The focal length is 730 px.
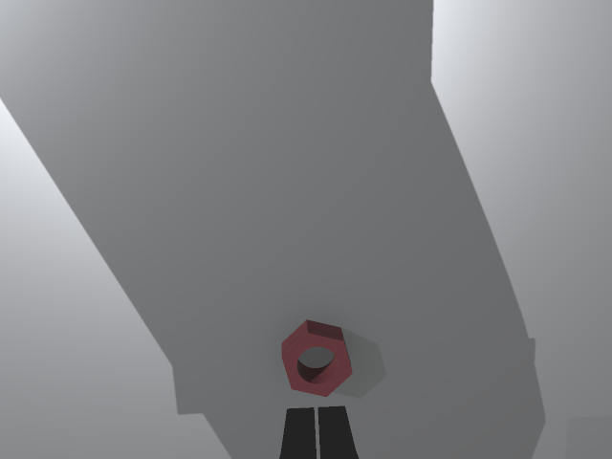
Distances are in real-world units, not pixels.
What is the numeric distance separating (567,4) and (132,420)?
0.151m

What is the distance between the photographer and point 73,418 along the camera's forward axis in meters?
0.195

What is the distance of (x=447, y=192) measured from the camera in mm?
181

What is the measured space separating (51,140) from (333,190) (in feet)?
0.224

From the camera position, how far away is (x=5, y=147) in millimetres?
174

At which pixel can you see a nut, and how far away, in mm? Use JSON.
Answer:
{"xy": [316, 376], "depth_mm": 189}

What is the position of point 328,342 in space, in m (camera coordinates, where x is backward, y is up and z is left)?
(-0.182, -0.028, -0.006)

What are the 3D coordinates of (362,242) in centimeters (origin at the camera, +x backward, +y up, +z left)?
(-18.4, -0.3, -1.4)

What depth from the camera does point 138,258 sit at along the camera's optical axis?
0.601 feet

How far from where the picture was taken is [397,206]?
0.596 ft

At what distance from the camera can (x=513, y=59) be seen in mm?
172

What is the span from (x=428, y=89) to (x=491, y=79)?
0.015 meters

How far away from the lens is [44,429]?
196mm

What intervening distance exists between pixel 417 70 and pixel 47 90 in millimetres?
86

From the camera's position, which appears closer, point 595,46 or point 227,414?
point 595,46

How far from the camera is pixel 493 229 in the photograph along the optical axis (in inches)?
7.26
